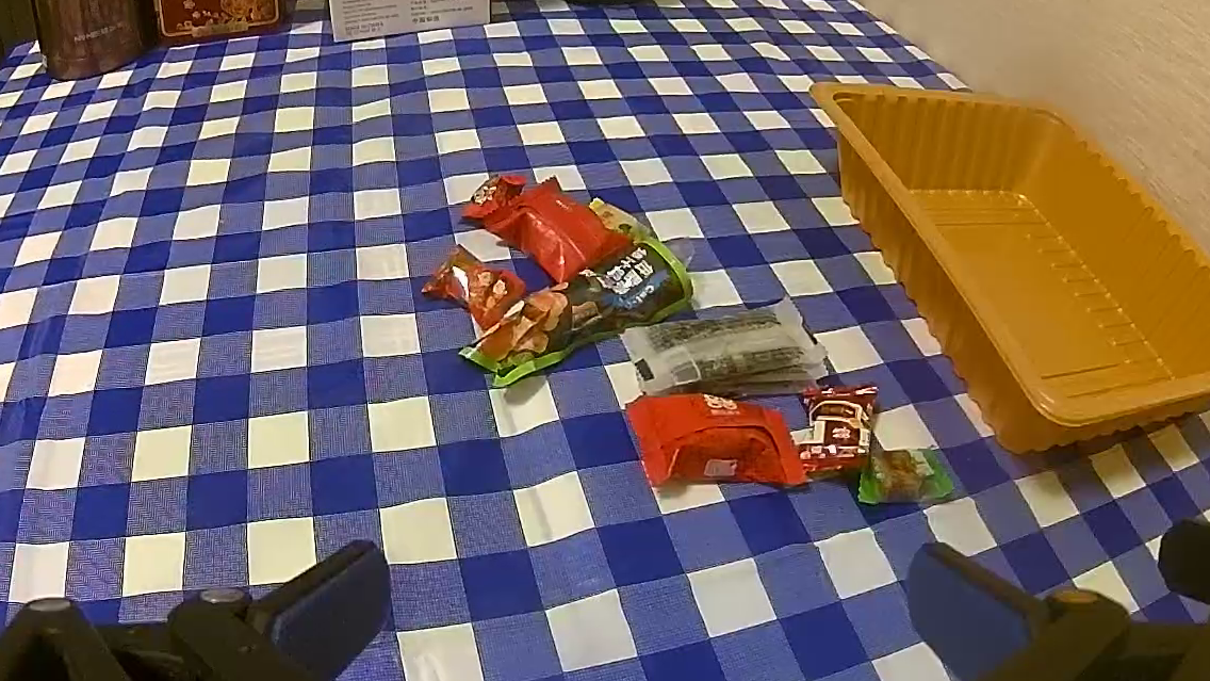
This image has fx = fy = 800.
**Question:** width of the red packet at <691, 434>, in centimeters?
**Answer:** about 3.5 centimeters

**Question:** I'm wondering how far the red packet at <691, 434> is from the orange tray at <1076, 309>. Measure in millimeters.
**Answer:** about 287 millimeters

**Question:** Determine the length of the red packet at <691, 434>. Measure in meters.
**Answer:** about 0.068 meters

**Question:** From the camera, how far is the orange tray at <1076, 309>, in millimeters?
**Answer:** about 445 millimeters

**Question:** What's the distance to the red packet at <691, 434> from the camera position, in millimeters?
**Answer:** about 316 millimeters

